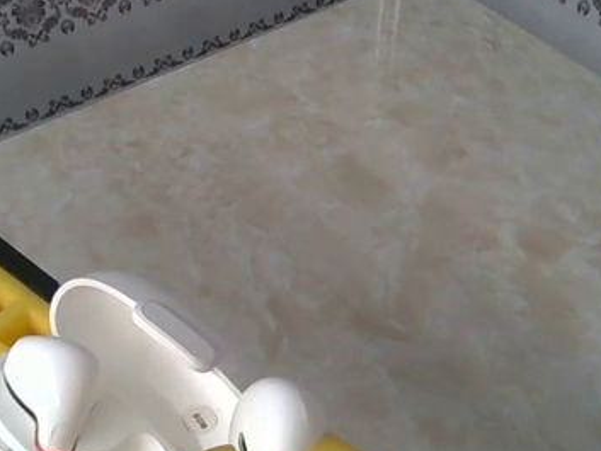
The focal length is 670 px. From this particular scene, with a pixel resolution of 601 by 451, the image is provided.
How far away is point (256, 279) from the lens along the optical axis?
48.6 centimetres

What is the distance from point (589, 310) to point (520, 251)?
2.55 inches

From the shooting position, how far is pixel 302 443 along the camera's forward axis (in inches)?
3.32

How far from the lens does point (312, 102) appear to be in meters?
0.619

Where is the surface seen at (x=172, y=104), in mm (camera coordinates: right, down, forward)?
(-118, -112, 617)

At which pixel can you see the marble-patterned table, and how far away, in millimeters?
[542, 210], 532 millimeters

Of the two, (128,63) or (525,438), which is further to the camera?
(128,63)

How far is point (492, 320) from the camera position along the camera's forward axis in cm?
46.5

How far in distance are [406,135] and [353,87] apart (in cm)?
8.0

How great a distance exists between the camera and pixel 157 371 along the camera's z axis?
11.6cm

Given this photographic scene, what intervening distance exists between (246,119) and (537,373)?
32.2 centimetres

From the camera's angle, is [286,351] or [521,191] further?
[521,191]

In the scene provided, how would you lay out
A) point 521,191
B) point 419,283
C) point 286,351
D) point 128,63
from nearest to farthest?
1. point 286,351
2. point 419,283
3. point 521,191
4. point 128,63

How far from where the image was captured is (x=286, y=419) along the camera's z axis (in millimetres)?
85

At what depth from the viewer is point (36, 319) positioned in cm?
13.4

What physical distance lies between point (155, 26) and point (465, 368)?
46.7cm

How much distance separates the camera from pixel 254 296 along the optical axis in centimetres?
47.6

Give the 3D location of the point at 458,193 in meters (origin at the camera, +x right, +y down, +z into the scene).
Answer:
(0.126, -0.026, 0.544)
